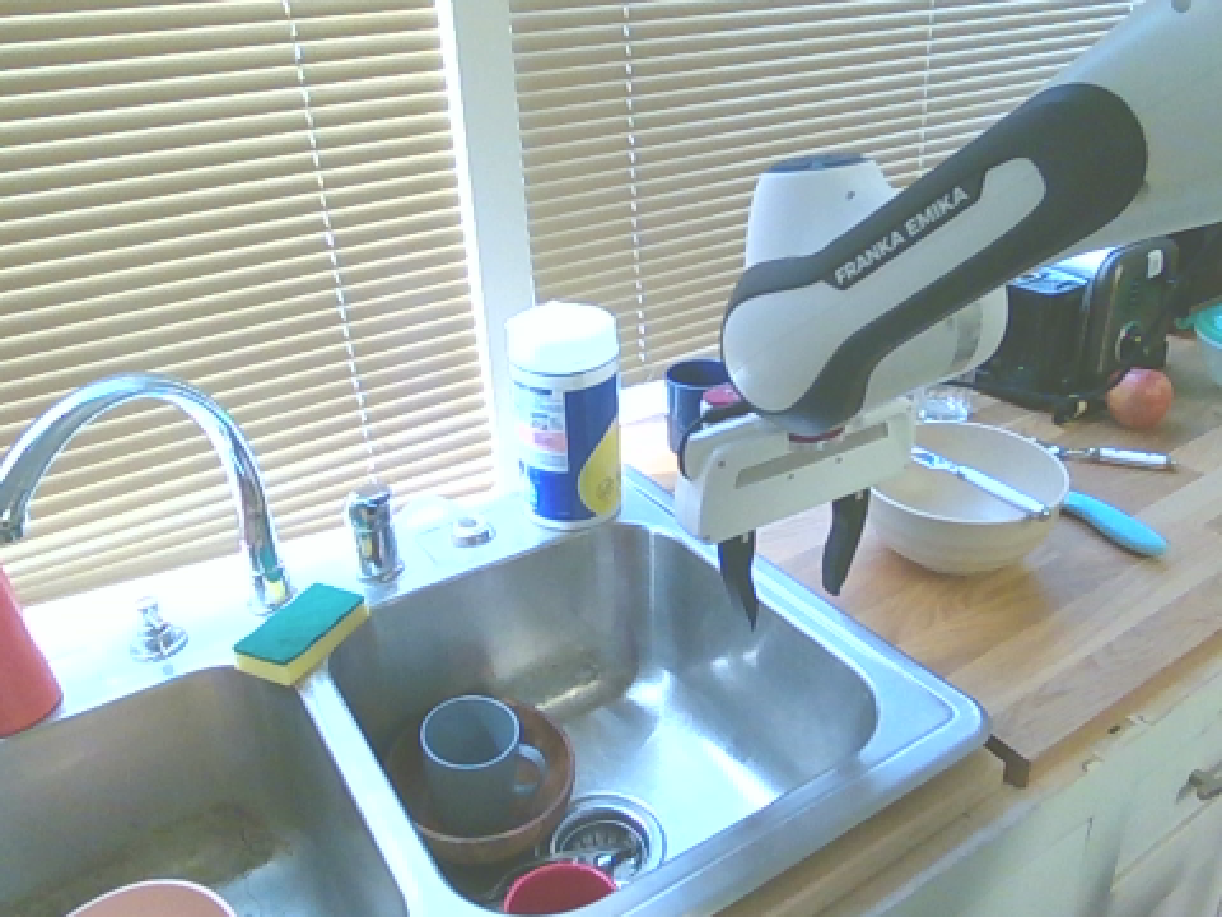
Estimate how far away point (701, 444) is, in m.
0.688
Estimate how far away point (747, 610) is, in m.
0.760
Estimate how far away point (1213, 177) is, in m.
0.403
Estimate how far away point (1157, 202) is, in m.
0.413
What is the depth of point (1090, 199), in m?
0.413
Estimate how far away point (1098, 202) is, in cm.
41.3
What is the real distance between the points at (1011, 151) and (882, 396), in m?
0.170
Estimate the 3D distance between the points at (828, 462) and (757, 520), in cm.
6.9
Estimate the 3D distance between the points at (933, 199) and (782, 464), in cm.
29.3
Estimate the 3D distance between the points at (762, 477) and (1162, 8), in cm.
38.7
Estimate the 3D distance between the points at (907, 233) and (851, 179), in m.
0.159
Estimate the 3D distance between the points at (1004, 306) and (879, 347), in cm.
13.5
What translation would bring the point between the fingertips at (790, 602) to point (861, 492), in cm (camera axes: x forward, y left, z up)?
-2.2, -5.1, 8.9
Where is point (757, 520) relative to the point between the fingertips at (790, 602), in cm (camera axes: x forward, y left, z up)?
-7.6, 3.8, 7.5
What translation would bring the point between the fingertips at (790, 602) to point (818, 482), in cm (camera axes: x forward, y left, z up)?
-6.0, -0.9, 10.0
